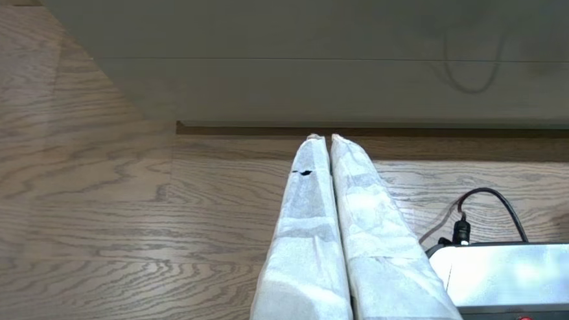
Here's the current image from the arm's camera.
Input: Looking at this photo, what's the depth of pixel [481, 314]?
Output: The camera is 622 mm from pixel [481, 314].
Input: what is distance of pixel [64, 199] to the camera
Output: Roughly 936 mm from the viewpoint.
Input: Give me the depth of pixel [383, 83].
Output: Its depth is about 723 mm.
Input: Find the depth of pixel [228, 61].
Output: Around 670 mm.
